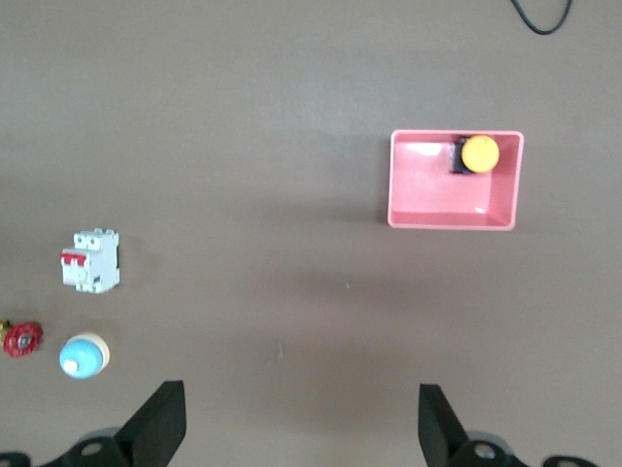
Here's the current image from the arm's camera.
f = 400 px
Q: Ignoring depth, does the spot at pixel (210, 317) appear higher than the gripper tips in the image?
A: Yes.
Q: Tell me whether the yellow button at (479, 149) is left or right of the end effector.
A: To reach the yellow button at (479, 149), the hand has to go right.
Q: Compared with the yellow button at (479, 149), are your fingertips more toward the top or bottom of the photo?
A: The fingertips are closer to the bottom edge than the yellow button at (479, 149).
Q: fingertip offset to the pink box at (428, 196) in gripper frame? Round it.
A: The displacement from the fingertips to the pink box at (428, 196) in the end-effector frame is 14cm to the right, 9cm up and 36cm forward.
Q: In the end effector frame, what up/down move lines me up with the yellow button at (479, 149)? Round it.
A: In the wrist camera image, the vertical offset of the yellow button at (479, 149) from the gripper's pointing line is 14cm up.
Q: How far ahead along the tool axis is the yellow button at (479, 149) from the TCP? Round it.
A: Measured along the approach axis, the fingertips are short of the yellow button at (479, 149) by 30cm.
